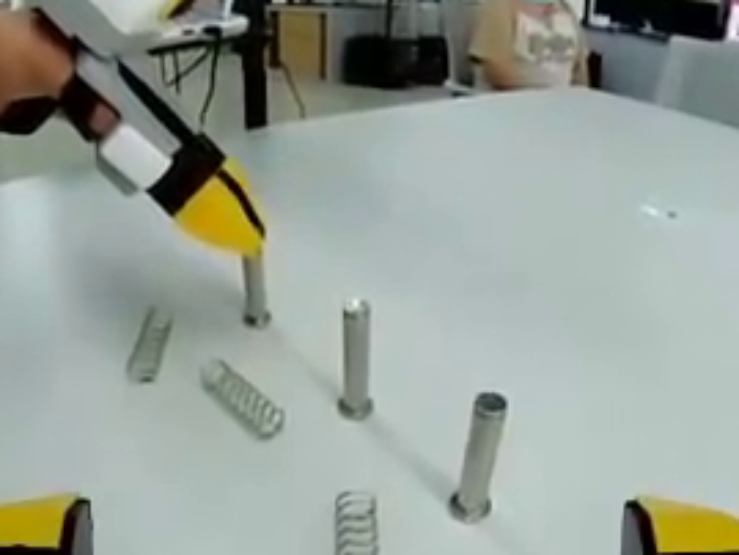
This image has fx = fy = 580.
**Question:** What depth does the camera see the spot at pixel [663, 182] at in meters? Format: JSON
**Answer:** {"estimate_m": 0.610}

**Question:** Which of the spot at pixel [270, 270] and the spot at pixel [575, 111] is at the greater distance from the camera? Format: JSON
**Answer:** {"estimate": "spot at pixel [575, 111]"}

**Question:** Looking at this photo, what's the depth of the spot at pixel [548, 6] in meters? Format: JSON
**Answer:** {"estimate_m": 2.041}

**Question:** Give the 3D distance separating the spot at pixel [270, 270] and the spot at pixel [663, 182]. (Unit: meters) Format: JSON
**Answer:** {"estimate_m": 0.472}

